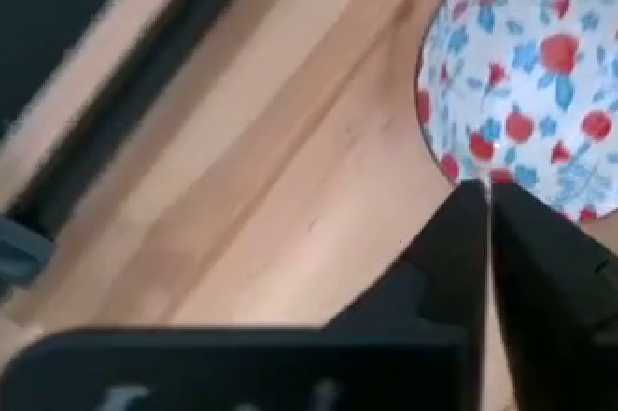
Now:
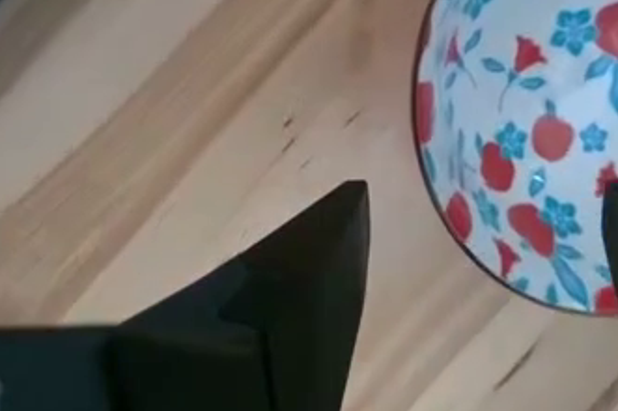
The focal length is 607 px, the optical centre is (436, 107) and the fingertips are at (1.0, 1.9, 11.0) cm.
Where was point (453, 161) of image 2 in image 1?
[447, 140]
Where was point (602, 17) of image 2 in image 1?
[543, 47]
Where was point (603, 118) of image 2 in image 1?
[553, 113]
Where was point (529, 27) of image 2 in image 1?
[496, 56]
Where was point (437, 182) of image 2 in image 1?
[436, 149]
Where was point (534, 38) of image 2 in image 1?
[500, 63]
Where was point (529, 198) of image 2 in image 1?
[504, 166]
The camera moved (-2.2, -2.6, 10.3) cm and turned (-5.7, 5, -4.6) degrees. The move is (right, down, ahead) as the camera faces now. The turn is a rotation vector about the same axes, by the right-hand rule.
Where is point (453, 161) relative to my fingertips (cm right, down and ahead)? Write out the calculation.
Same point in image 1: (447, 140)
Lens distortion: small
With the camera's turn undone = (447, 140) rotated by (5.7, -5, 4.6) degrees = (394, 78)
Disparity in y = 78 - 161 = -83 px
Pixels from centre = 78 - 107 = -29 px
Depth = (focal length × move down - pixels from centre × move ahead) / disparity = (607 × (-2.6) - (-29) × 10.3) / (-83) = (-1578.2 - (-298.7)) / (-83) = -1279.5 / (-83) = 15.4 cm
Right of the camera = (x - centre x) × depth / focal length = (453 - 436) × 15.4 / 607 = 0.4 cm
Down from the camera = (y - centre y) × depth / focal length = (161 - 107) × 15.4 / 607 = 1.4 cm
Offset = (right, down, depth) - fingertips = (0.4, 1.4, 15.4) - (1.0, 1.9, 11.0) = (-0.6, -0.5, 4.4) cm
Would closing now pinch that exact spot? no
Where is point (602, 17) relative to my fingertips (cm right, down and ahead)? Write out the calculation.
Same point in image 1: (543, 47)
Lens distortion: small
With the camera's turn undone = (543, 47) rotated by (5.7, -5, 4.6) degrees = (497, -7)
Disparity in x = 497 - 602 = -105 px
Pixels from centre = 497 - 436 = 61 px
Depth = (focal length × move right - pixels from centre × move ahead) / disparity = (607 × (-2.2) - 61 × 10.3) / (-105) = (-1335.4 - 628.3) / (-105) = -1963.7 / (-105) = 18.7 cm
Right of the camera = (x - centre x) × depth / focal length = (602 - 436) × 18.7 / 607 = 5.1 cm
Down from the camera = (y - centre y) × depth / focal length = (17 - 107) × 18.7 / 607 = -2.8 cm
Offset = (right, down, depth) - fingertips = (5.1, -2.8, 18.7) - (1.0, 1.9, 11.0) = (4.1, -4.7, 7.7) cm
Would closing now pinch that exact spot? no
